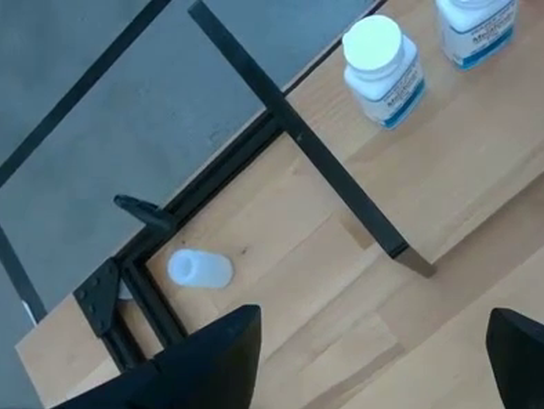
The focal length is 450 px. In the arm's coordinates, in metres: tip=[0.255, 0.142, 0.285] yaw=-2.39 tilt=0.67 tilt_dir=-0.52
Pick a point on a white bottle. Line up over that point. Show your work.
White bottle: pixel (477, 21)
Going straight down, the gripper lands at: (428, 370)
Error right in the image: about 0.053 m
Error up in the image: about 0.223 m
Image right, in the arm's axes = (cos(yaw), sin(yaw)) = (cos(-2.39), sin(-2.39)) = (-0.731, -0.683)
Image up, in the arm's axes = (-sin(yaw), cos(yaw)) = (0.683, -0.731)
Move = error right * image right + error up * image up = 0.053 * (-0.731, -0.683) + 0.223 * (0.683, -0.731) = (0.114, -0.199) m
Goal = tip + move = (0.255, 0.142) + (0.114, -0.199) = (0.369, -0.057) m
Distance to move = sqrt(0.114^2 + (-0.199)^2) = 0.229 m
Lined up already (within 0.02 m)? 0.229 >= 0.02, so no
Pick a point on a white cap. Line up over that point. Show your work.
White cap: pixel (373, 39)
Going straight down, the gripper lands at: (428, 370)
Error right in the image: about -0.015 m
Error up in the image: about 0.204 m
Image right, in the arm's axes = (cos(yaw), sin(yaw)) = (cos(-2.39), sin(-2.39)) = (-0.731, -0.683)
Image up, in the arm's axes = (-sin(yaw), cos(yaw)) = (0.683, -0.731)
Move = error right * image right + error up * image up = -0.015 * (-0.731, -0.683) + 0.204 * (0.683, -0.731) = (0.150, -0.139) m
Goal = tip + move = (0.255, 0.142) + (0.150, -0.139) = (0.405, 0.003) m
Distance to move = sqrt(0.150^2 + (-0.139)^2) = 0.205 m
Lined up already (within 0.02 m)? 0.205 >= 0.02, so no
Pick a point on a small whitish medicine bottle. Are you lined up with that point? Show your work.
Small whitish medicine bottle: pixel (381, 73)
Going straight down, the gripper lands at: (428, 370)
Error right in the image: about -0.012 m
Error up in the image: about 0.186 m
Image right, in the arm's axes = (cos(yaw), sin(yaw)) = (cos(-2.39), sin(-2.39)) = (-0.731, -0.683)
Image up, in the arm's axes = (-sin(yaw), cos(yaw)) = (0.683, -0.731)
Move = error right * image right + error up * image up = -0.012 * (-0.731, -0.683) + 0.186 * (0.683, -0.731) = (0.136, -0.128) m
Goal = tip + move = (0.255, 0.142) + (0.136, -0.128) = (0.391, 0.014) m
Distance to move = sqrt(0.136^2 + (-0.128)^2) = 0.187 m
Lined up (within 0.02 m)? 0.187 >= 0.02, so no
